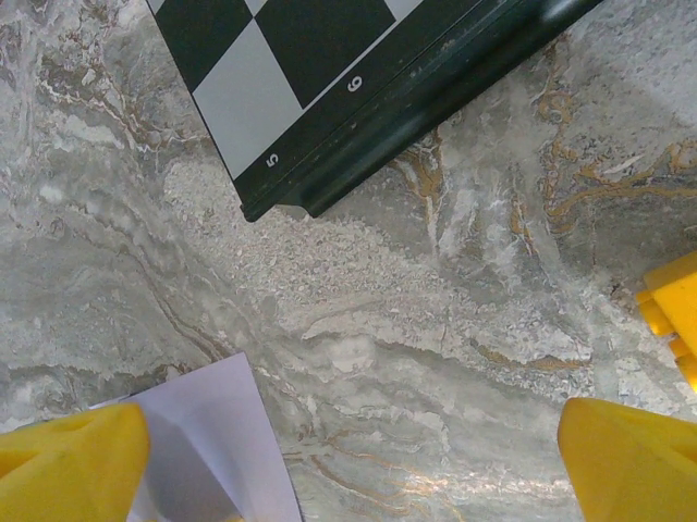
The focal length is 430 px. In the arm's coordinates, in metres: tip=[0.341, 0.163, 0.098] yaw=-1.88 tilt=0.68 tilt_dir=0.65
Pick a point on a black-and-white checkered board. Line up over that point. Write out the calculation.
Black-and-white checkered board: pixel (257, 60)
Where the gripper would land: (470, 339)
Offset right in the picture ~ -0.060 m
Offset up in the picture ~ 0.102 m
Picture right, in the arm's axes = (cos(yaw), sin(yaw)) = (cos(-1.88), sin(-1.88)) = (-0.304, -0.953)
Picture up, in the arm's axes = (-sin(yaw), cos(yaw)) = (0.953, -0.304)
Move = offset right * picture right + offset up * picture up = -0.060 * (-0.304, -0.953) + 0.102 * (0.953, -0.304) = (0.115, 0.026) m
New position = tip + move = (0.341, 0.163) + (0.115, 0.026) = (0.456, 0.189) m
Length of the move = sqrt(0.115**2 + 0.026**2) = 0.118 m
Lined up to begin with (within 0.02 m)? 0.118 >= 0.02, so no
